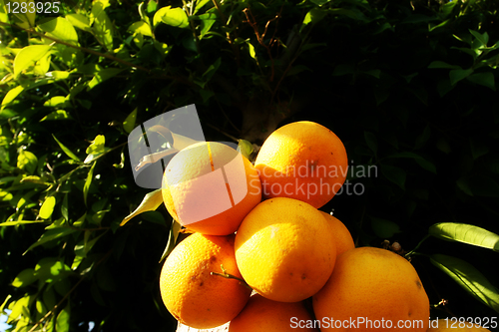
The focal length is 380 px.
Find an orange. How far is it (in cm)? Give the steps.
Location: (372, 294)
Endpoints: (315, 294), (427, 296)
Size in the image = sqrt((427 - 315)**2 + (296 - 294)**2) = 112 px
True size ~ 7.5 cm
Depth = focal length * true size / size in the image = 380 * 7.5 / 112 = 25.4 cm
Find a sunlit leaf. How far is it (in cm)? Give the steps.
Location: (88, 182)
Endpoints: (85, 204), (94, 162)
Size in the image = sqrt((94 - 85)**2 + (204 - 162)**2) = 43 px
True size ~ 4.9 cm
Depth = focal length * true size / size in the image = 380 * 4.9 / 43 = 43.3 cm
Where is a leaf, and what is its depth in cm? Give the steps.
Location: (51, 236)
Endpoints: (23, 253), (77, 229)
Size in the image = sqrt((77 - 23)**2 + (253 - 229)**2) = 59 px
True size ~ 6.8 cm
Depth = focal length * true size / size in the image = 380 * 6.8 / 59 = 43.8 cm
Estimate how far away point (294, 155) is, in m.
0.293
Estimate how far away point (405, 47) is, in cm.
46.0
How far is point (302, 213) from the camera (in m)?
0.263
